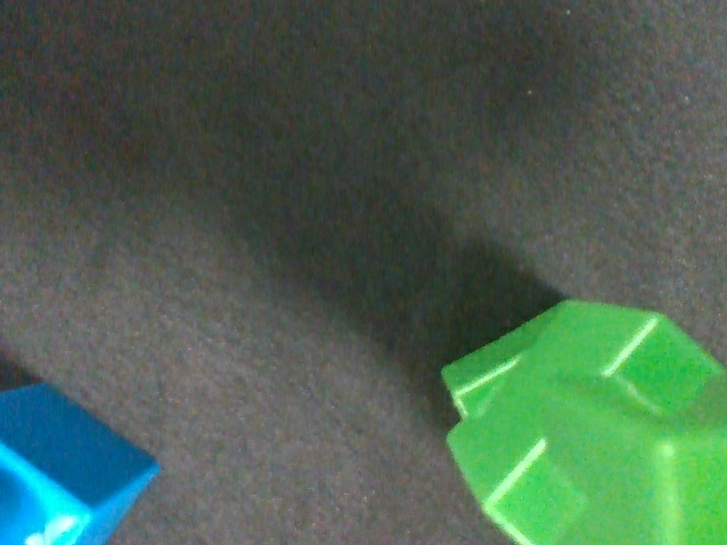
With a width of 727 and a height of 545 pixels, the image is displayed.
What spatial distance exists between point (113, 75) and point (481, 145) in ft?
0.258

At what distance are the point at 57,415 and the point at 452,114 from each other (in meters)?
0.100

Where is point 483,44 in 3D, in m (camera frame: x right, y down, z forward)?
(0.025, -0.048, 0.169)

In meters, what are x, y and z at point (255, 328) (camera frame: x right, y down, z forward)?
(-0.023, 0.012, 0.171)

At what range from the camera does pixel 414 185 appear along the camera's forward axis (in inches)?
6.66

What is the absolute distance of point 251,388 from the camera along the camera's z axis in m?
0.171

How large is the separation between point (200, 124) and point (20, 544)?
0.087 m

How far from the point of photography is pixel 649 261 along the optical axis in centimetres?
16.6

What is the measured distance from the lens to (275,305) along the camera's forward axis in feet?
0.559

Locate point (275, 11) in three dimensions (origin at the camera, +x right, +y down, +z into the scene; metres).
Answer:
(-0.018, -0.055, 0.171)

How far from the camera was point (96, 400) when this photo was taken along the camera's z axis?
6.78 inches

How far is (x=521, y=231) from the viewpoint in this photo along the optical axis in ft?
0.551

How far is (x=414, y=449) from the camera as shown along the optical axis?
16.9 cm

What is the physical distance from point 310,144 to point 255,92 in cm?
1.6

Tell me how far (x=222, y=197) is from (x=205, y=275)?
0.017 m

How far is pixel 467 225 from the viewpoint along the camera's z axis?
16.8 cm

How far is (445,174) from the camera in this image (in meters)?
0.169

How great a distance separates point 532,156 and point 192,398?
0.087 meters
